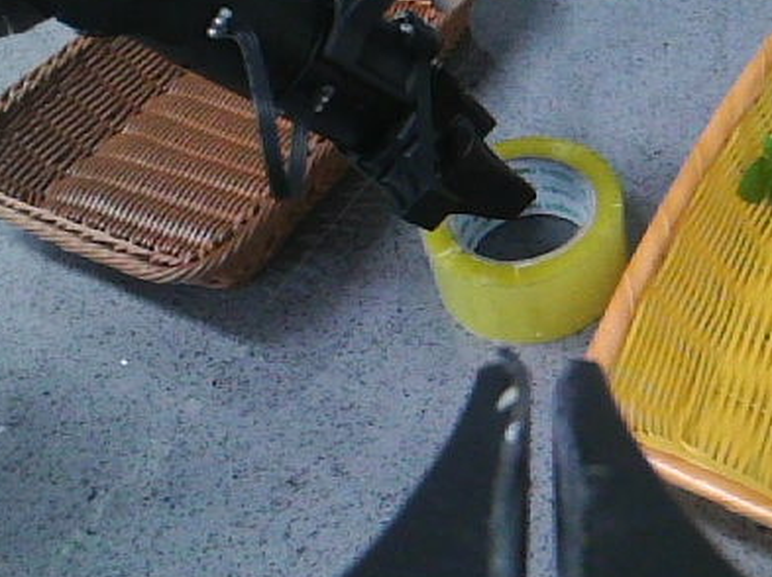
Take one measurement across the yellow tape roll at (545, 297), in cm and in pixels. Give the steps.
Physical size: about 11.8 cm
Edges: (469, 328), (604, 159)
Apparent size = sqrt((604 - 469)^2 + (328 - 159)^2) = 216 px
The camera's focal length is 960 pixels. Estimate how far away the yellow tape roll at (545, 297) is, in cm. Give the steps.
Depth = focal length * physical size / apparent size = 960 * 11.8 / 216 = 52.4 cm
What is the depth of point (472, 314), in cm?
50.8
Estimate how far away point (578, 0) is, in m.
0.724
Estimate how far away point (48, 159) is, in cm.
63.9
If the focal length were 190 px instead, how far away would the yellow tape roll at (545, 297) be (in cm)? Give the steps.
Depth = focal length * physical size / apparent size = 190 * 11.8 / 216 = 10.4 cm
